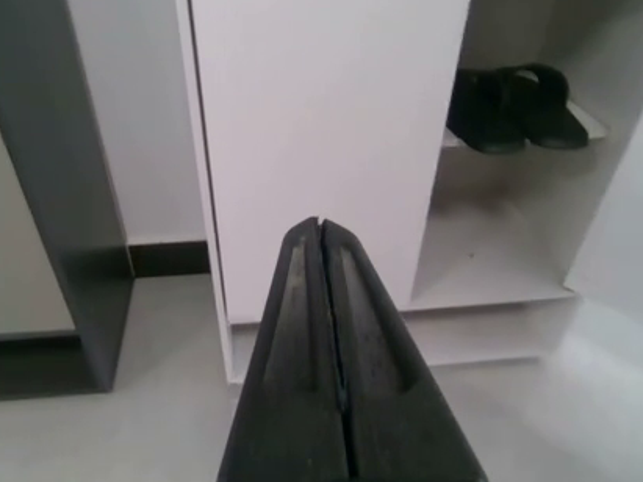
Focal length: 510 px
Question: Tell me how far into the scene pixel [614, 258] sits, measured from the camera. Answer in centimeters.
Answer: 64.9 centimeters

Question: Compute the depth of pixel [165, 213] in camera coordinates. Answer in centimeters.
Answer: 84.8 centimeters

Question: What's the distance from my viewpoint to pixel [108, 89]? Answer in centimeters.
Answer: 71.5 centimeters

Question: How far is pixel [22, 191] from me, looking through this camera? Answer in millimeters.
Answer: 494 millimeters

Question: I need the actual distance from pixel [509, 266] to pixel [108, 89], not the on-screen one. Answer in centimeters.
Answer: 62.3 centimeters

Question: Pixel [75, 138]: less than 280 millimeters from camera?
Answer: no

